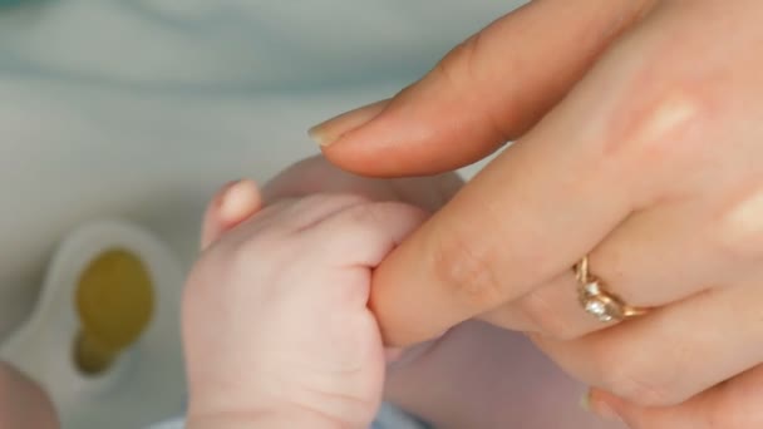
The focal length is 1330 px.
Q: Checking: how far is the gold ring at (601, 297) from my camera right now in cm? Round it. Digits only.
A: 26
